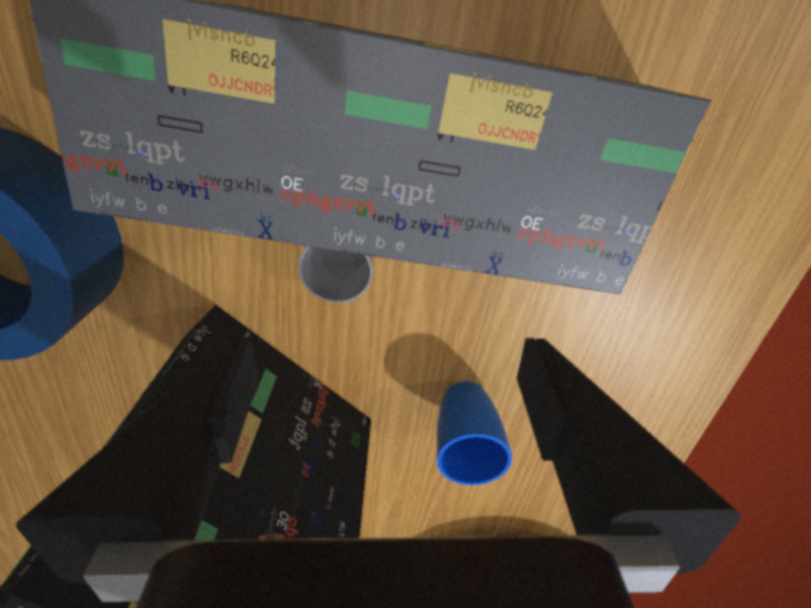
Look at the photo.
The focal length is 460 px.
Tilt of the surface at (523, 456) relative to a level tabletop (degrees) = 0
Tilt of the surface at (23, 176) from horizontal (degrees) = 90
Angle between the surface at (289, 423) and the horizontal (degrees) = 90
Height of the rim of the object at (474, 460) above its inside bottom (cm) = 5.3
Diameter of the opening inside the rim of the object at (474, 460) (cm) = 4.1
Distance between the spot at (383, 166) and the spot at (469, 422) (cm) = 16.3
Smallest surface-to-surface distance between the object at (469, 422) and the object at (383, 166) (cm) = 10.5
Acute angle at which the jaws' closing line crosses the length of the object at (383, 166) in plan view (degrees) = 8
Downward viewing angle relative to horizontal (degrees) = 59
